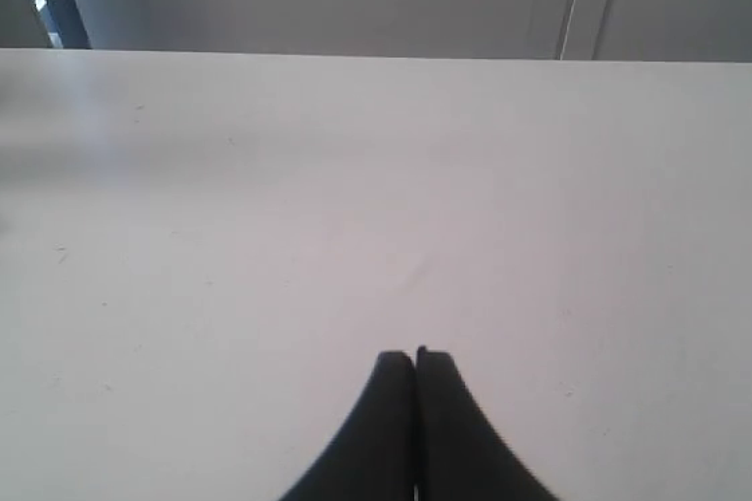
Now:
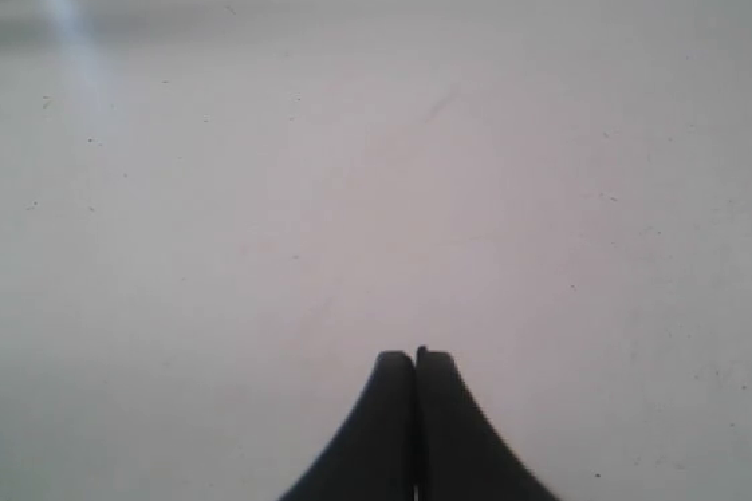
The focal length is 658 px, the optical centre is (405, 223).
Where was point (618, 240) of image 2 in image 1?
[569, 443]
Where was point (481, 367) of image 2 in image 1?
out of view
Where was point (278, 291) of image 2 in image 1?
[273, 493]
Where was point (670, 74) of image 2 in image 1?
[630, 241]
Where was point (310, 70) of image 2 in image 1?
[306, 222]
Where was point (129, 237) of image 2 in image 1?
[143, 425]
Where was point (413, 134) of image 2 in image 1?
[397, 307]
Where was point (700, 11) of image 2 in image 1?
[664, 161]
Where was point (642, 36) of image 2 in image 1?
[609, 192]
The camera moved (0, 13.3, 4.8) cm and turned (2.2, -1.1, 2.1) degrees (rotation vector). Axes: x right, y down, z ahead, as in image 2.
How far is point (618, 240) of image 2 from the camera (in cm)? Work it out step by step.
In image 1: (569, 443)
Lens distortion: small
With the camera's turn undone = (569, 443) rotated by (-2.2, 1.1, -2.1) degrees = (593, 466)
Shift in y = 466 − 240 = 226 px
Pixels from centre = 466 − 223 = 243 px
Depth = (focal length × move down − pixels from centre × move ahead) ÷ shift = (658 × 13.3 − 243 × 4.8) ÷ 226 = (8751.4 − 1166.4) ÷ 226 = 7585 ÷ 226 = 33.6 cm
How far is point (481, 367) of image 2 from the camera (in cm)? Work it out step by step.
In image 1: out of view, so can't triangulate
Depth by eye ≈ 28.0 cm
